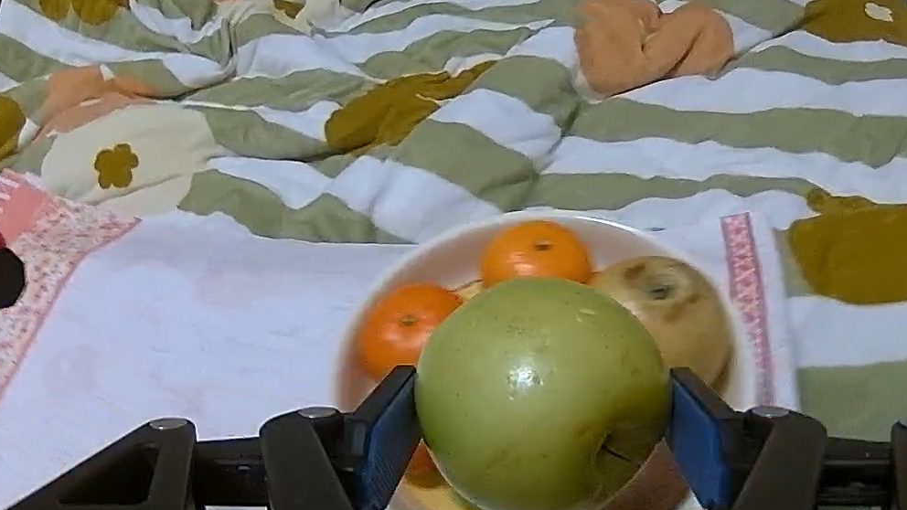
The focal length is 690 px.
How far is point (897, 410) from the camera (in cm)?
43.5
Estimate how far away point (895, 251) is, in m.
0.494
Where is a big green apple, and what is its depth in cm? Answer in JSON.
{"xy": [540, 384], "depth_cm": 11.4}
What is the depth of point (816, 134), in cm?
73.4
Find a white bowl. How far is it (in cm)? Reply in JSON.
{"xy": [449, 260], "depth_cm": 37.0}
